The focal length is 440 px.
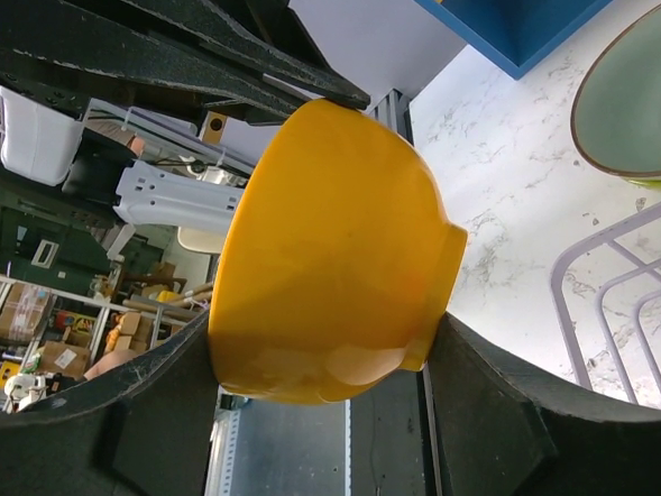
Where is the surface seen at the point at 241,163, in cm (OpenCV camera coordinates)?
(-17.0, -16.2, 84.7)

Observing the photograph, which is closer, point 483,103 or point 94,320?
point 483,103

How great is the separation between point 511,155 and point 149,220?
15.74 inches

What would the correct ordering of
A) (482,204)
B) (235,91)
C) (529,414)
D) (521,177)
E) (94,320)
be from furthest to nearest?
(94,320)
(482,204)
(521,177)
(235,91)
(529,414)

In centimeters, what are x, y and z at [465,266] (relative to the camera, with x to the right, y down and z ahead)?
(14.1, 2.0, 45.8)

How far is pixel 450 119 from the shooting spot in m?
0.568

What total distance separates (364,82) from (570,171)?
0.424 metres

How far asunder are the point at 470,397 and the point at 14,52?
0.588 feet

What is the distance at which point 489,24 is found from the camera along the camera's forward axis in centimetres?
47.8

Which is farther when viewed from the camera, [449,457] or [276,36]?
[276,36]

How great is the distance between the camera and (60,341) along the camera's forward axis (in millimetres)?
3330

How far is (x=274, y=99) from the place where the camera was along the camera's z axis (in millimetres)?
145

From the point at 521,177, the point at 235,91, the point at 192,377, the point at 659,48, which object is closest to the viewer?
the point at 192,377

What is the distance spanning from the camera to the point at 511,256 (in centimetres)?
41.1

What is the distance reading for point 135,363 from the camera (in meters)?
0.097

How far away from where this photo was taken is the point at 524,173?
0.430 metres

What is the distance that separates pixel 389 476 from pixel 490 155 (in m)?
0.356

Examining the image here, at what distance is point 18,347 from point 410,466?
3.599 metres

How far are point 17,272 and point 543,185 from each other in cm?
526.3

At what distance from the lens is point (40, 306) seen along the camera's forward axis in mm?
3236

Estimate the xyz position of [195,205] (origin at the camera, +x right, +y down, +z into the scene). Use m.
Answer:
(-0.150, -0.047, 0.490)

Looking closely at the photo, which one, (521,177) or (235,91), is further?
(521,177)

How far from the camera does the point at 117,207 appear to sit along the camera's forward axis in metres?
0.482
